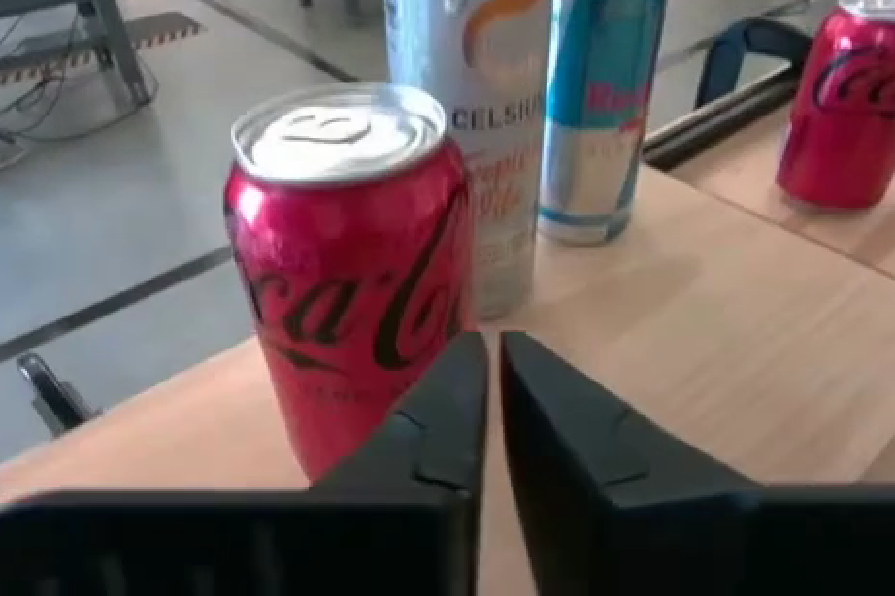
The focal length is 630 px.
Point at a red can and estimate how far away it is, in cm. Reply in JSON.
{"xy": [356, 266], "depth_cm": 14.2}
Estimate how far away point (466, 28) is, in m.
0.19
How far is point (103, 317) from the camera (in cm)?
167.2
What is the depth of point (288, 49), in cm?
320.5
